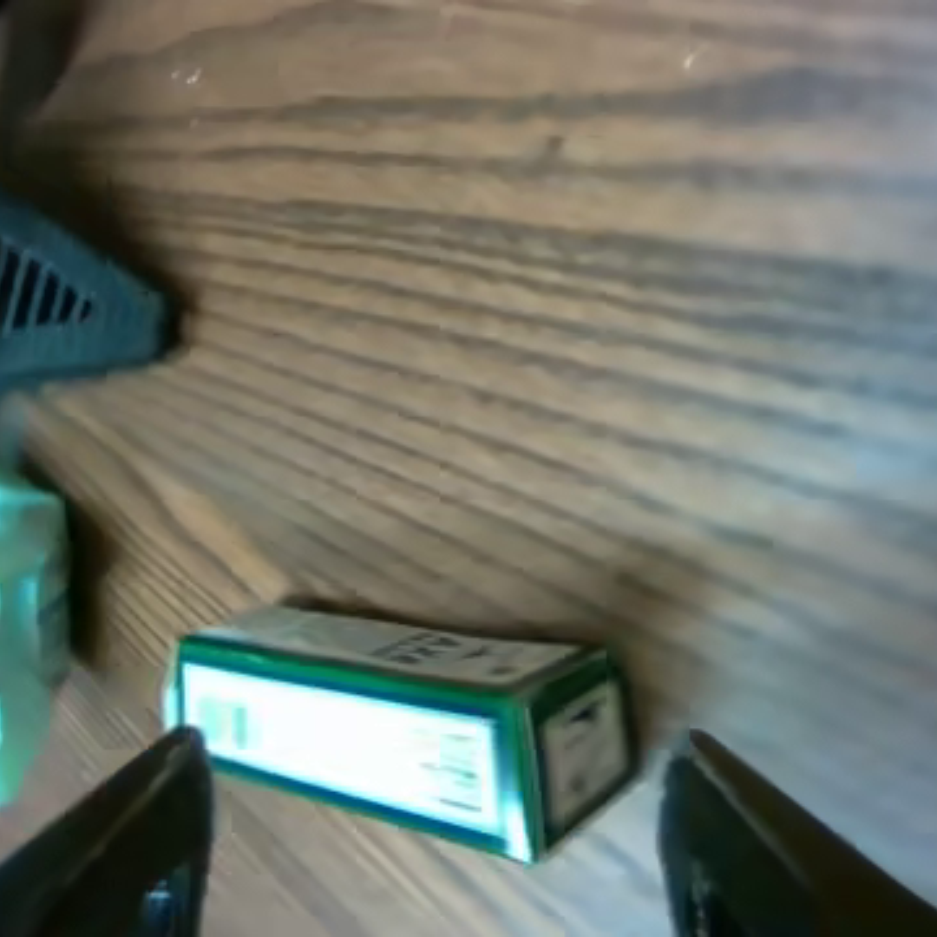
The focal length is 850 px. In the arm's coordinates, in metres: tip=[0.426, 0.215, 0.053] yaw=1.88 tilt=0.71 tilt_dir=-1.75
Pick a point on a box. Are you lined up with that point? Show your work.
Box: pixel (454, 732)
Spot straight below the gripper: (647, 642)
Offset right in the picture: about -0.018 m
Offset up in the picture: about -0.010 m
Picture right, in the arm's axes = (cos(yaw), sin(yaw)) = (cos(1.88), sin(1.88)) = (-0.304, 0.953)
Picture up, in the arm's axes = (-sin(yaw), cos(yaw)) = (-0.953, -0.304)
Move = offset right * picture right + offset up * picture up = -0.018 * (-0.304, 0.953) + (-0.010) * (-0.953, -0.304) = (0.015, -0.014) m
New position = tip + move = (0.426, 0.215) + (0.015, -0.014) = (0.441, 0.201) m
Length of the move = sqrt(0.015^2 + (-0.014)^2) = 0.021 m
Lined up (within 0.02 m)? 0.021 >= 0.02, so no
